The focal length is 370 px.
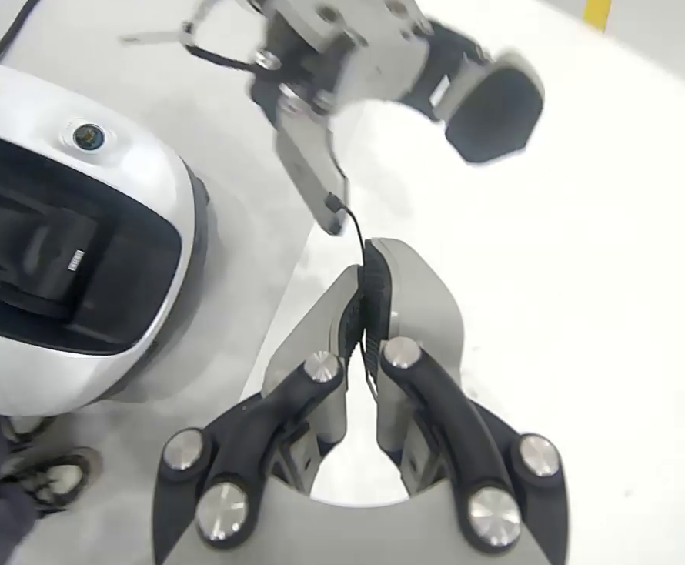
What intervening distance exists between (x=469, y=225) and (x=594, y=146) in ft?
0.631

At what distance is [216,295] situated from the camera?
3.521 feet

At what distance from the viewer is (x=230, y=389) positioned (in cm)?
105.6

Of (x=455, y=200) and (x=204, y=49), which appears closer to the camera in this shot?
(x=455, y=200)

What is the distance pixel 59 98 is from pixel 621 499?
3.482ft

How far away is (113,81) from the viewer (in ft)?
3.568

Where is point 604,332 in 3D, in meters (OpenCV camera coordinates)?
(0.283, 0.053, 0.386)

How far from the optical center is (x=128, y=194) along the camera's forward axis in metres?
0.685

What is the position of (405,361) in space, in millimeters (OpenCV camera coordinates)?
(14, 17, 80)

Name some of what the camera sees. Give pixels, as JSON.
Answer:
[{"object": "zip tie", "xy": [357, 230]}]

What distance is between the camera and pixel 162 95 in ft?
3.642

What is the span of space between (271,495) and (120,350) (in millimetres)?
745

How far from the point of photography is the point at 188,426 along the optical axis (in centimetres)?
102.6

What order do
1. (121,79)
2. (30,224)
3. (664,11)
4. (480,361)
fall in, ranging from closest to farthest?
(480,361), (30,224), (121,79), (664,11)

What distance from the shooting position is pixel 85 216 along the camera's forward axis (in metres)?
0.738

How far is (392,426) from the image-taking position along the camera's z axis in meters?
0.089

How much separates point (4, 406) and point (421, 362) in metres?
0.871

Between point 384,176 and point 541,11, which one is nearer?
point 384,176
